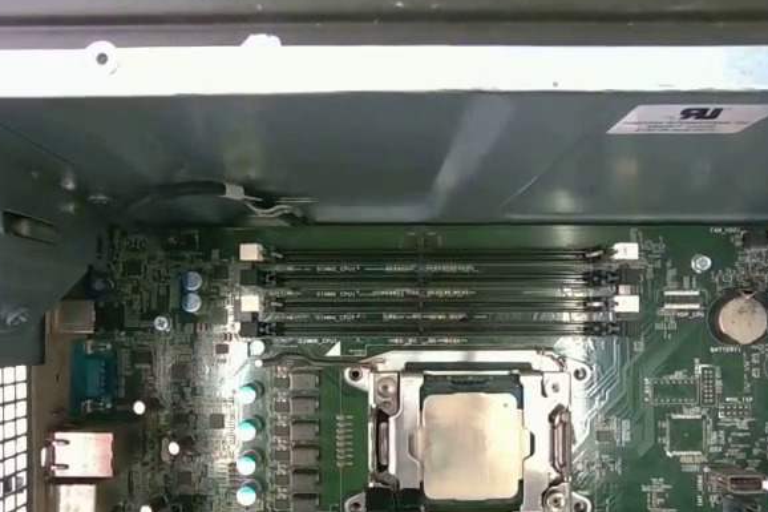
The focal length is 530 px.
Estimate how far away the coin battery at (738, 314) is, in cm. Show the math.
True span ≈ 2.3 cm
Edges: (738, 289), (738, 345)
Span in the image = 345 − 289 = 56 px
Distance from the camera = focal length × true span / span in the image = 530 × 2.3 / 56 = 21.8 cm
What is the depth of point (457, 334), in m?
0.22
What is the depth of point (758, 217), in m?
0.21
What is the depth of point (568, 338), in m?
0.22
